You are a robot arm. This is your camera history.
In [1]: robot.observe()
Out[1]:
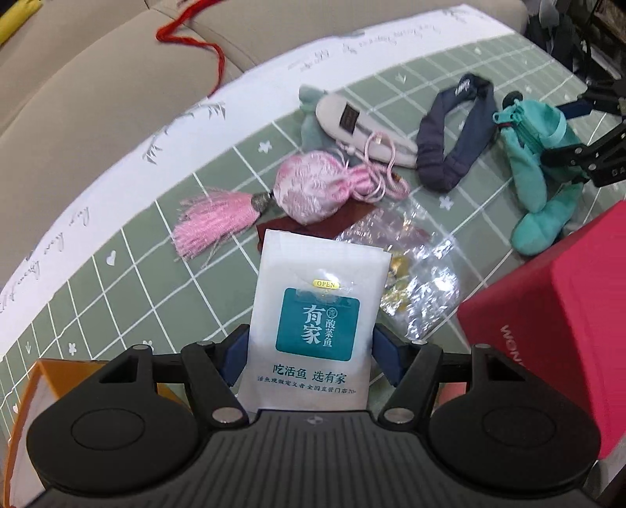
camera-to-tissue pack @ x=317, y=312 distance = 139 millimetres
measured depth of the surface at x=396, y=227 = 228 millimetres
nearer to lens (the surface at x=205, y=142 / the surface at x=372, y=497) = the surface at x=372, y=497
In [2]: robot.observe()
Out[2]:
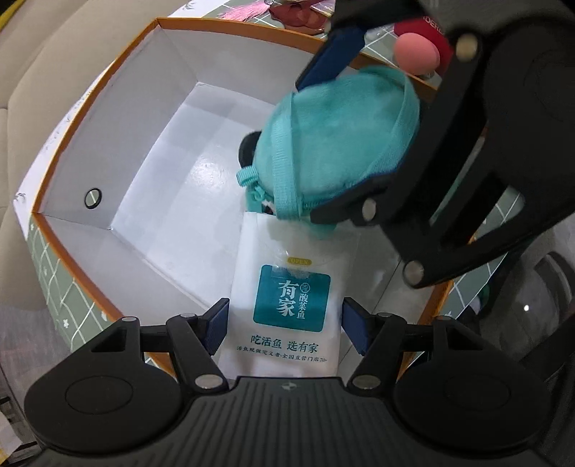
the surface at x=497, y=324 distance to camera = 450 millimetres
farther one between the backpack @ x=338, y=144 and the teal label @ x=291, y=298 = the teal label
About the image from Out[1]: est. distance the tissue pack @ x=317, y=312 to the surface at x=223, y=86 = 349 millimetres
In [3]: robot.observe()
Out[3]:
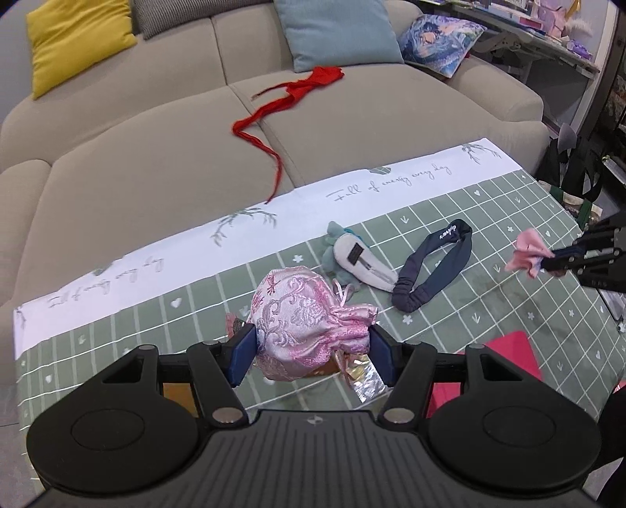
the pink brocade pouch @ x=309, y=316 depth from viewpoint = 141 millimetres
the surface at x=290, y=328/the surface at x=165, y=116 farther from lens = the surface at x=165, y=116
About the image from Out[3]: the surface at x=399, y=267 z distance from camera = 414 millimetres
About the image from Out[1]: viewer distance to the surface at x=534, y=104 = 197 millimetres
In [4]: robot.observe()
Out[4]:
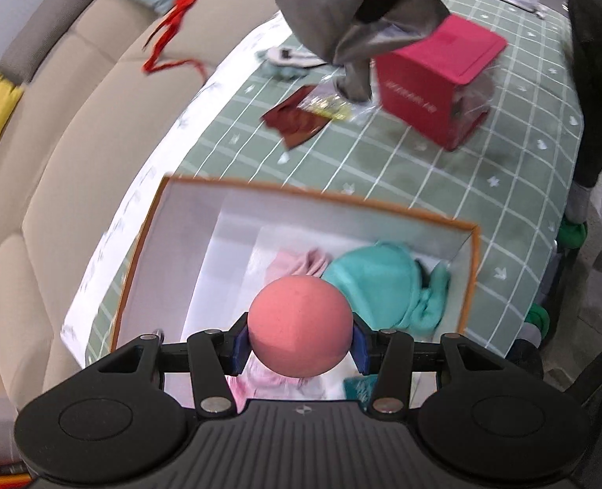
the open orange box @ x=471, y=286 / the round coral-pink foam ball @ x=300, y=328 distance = 125 millimetres
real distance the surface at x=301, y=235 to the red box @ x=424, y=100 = 205 millimetres
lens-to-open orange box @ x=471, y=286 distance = 171 millimetres
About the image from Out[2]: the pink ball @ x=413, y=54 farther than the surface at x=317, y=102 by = 85 millimetres
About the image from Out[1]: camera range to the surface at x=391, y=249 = 221 millimetres
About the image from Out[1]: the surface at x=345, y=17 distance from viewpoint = 361 millimetres
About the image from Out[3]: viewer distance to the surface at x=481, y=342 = 343 millimetres
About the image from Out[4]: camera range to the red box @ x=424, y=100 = 266 millimetres
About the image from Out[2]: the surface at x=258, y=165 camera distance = 132 millimetres
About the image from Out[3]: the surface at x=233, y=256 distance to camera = 429 millimetres
